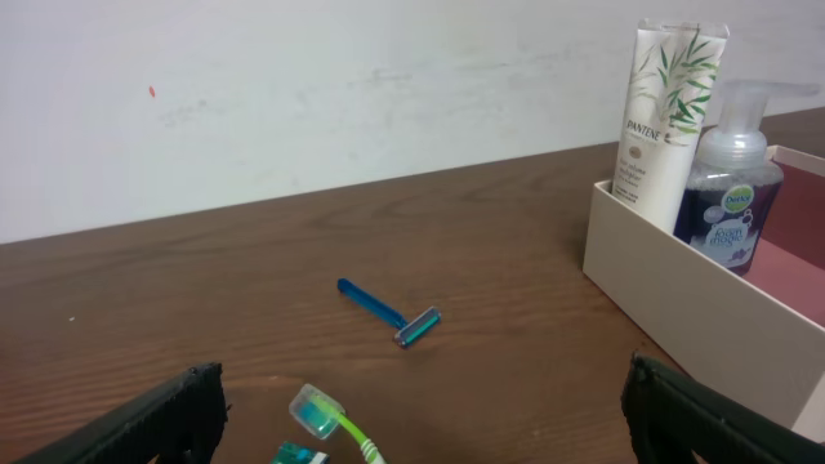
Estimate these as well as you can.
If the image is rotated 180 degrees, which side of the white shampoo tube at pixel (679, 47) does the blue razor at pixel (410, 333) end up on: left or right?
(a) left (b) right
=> (b) right
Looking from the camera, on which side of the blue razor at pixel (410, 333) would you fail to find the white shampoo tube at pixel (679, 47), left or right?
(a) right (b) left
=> (b) left
